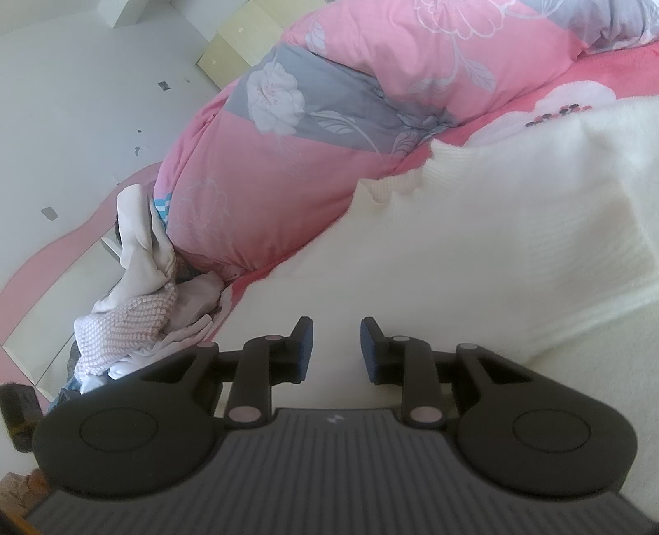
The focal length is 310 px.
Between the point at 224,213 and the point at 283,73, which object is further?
the point at 224,213

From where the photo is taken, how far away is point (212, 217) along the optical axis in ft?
1.451

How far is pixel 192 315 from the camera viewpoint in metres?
0.493

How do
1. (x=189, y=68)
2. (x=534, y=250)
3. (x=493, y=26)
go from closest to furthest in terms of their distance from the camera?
(x=534, y=250) → (x=493, y=26) → (x=189, y=68)

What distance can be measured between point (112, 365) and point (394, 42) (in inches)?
26.80

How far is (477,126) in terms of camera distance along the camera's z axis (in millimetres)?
321

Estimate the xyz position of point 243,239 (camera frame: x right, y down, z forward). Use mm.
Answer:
(-136, -22, 445)

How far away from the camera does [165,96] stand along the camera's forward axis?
1657 millimetres

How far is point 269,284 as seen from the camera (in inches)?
13.13

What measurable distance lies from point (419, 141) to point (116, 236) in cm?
117.6

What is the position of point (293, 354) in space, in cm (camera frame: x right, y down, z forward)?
(-1.4, 3.3, 9.6)

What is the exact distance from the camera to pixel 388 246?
0.225 metres

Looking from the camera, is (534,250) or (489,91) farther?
(489,91)

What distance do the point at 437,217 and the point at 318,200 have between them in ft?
0.734

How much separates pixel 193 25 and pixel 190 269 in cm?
288.5

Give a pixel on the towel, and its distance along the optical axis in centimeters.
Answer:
(474, 268), 13.6 centimeters

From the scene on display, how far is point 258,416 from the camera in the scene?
5.6 centimetres

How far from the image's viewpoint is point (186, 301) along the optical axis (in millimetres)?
501
